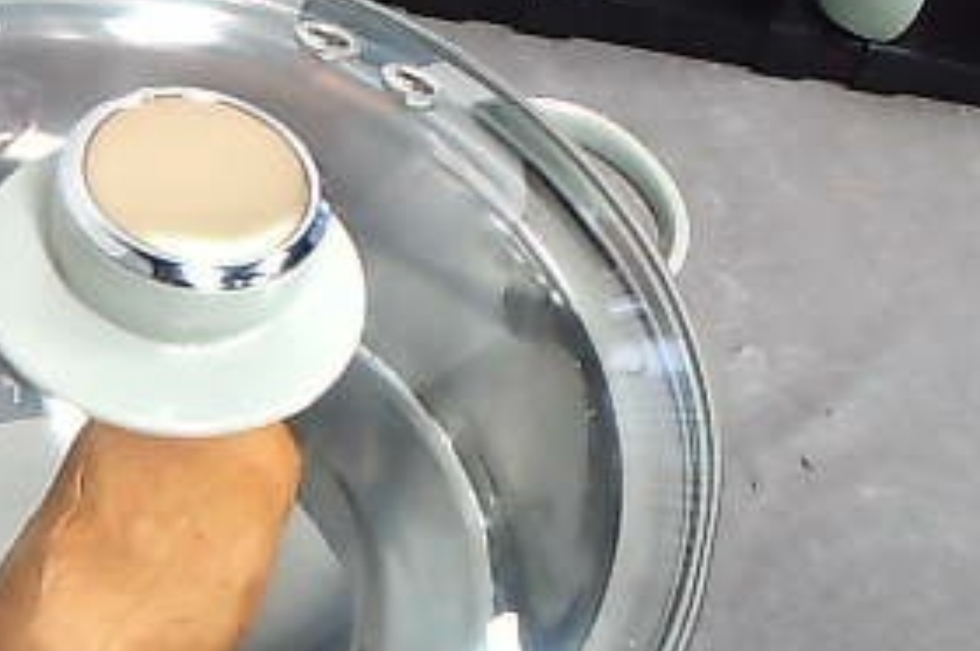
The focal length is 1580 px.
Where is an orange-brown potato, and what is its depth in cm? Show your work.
Location: (138, 568)
Endpoints: (36, 512), (240, 635)
Span in the image = √((240 − 36)² + (635 − 512)²) = 238 px
Real span ≈ 5.0 cm
Depth = focal length × real span / span in the image = 1580 × 5.0 / 238 = 33.2 cm
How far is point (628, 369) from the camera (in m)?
0.378
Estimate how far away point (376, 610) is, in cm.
42.7
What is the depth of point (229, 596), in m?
0.343
